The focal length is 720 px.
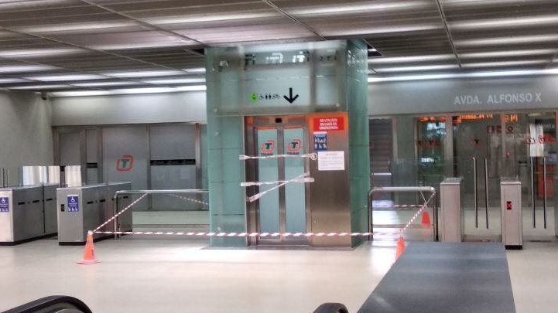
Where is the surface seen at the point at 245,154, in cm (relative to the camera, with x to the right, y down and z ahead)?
(-54, -3, 1171)

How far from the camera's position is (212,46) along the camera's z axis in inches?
461

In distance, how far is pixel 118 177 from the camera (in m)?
20.3

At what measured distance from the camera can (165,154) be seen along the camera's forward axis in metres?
20.0

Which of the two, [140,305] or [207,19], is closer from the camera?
[140,305]

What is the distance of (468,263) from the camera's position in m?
3.70

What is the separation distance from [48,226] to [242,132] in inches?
208

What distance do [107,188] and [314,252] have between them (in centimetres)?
503

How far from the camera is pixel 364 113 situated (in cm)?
1266

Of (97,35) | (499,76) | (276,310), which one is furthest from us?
(499,76)

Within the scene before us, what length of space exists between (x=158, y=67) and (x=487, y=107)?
818 cm

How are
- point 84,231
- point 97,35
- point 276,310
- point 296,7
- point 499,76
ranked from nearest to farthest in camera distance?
point 276,310 → point 296,7 → point 97,35 → point 84,231 → point 499,76

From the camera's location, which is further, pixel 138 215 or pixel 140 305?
pixel 138 215

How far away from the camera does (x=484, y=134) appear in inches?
706

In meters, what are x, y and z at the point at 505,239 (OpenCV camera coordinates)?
(3.47, 1.27, 10.97)

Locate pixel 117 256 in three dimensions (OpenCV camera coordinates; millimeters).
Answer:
(-2549, 1585, 11275)

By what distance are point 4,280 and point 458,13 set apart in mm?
6897

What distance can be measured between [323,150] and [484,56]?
14.9 ft

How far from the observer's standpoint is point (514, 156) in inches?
706

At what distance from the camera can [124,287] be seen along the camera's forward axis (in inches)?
341

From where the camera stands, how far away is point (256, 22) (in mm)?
9542

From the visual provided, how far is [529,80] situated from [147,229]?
31.7 feet

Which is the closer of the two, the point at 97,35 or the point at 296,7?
the point at 296,7
